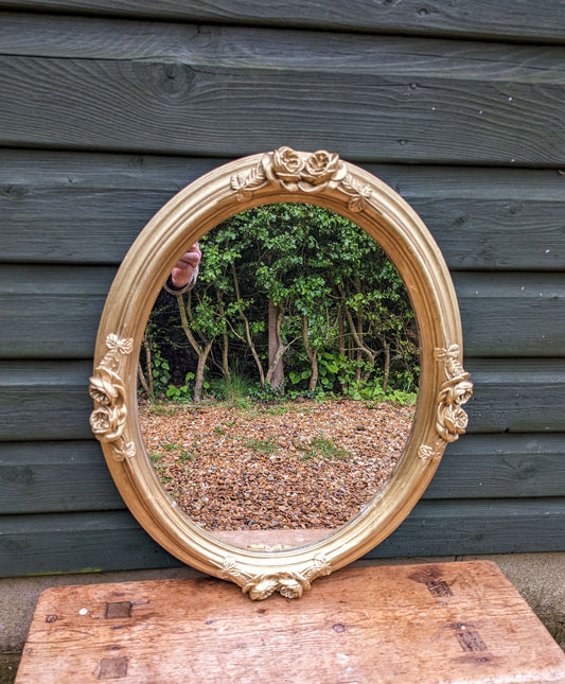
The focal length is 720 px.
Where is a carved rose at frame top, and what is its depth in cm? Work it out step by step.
Position in the image: (302, 176)
Edge pixels: (232, 176), (370, 188)
Apparent size = sqrt((370 - 232)^2 + (188 - 176)^2) = 139 px
Real size: about 16.9 cm
Distance = focal length * real size / apparent size = 720 * 16.9 / 139 = 87.5 cm
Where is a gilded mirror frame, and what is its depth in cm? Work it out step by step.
Position in the image: (138, 307)
Edge pixels: (236, 583), (319, 151)
Apparent size = sqrt((319 - 236)^2 + (583 - 151)^2) = 440 px
Real size: about 55.5 cm
Distance = focal length * real size / apparent size = 720 * 55.5 / 440 = 90.8 cm
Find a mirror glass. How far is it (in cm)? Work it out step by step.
Position in the image: (278, 378)
Edge pixels: (246, 543), (313, 206)
Apparent size = sqrt((313 - 246)^2 + (543 - 206)^2) = 344 px
Real size: about 43.4 cm
Distance = focal length * real size / apparent size = 720 * 43.4 / 344 = 90.8 cm
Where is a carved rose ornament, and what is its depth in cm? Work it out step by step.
Position in the image: (111, 399)
Edge pixels: (110, 334), (116, 459)
Apparent size = sqrt((116 - 110)^2 + (459 - 334)^2) = 125 px
Real size: about 15.3 cm
Distance = focal length * real size / apparent size = 720 * 15.3 / 125 = 88.1 cm
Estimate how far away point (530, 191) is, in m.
0.97
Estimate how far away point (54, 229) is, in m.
0.90
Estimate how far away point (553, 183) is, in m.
0.97
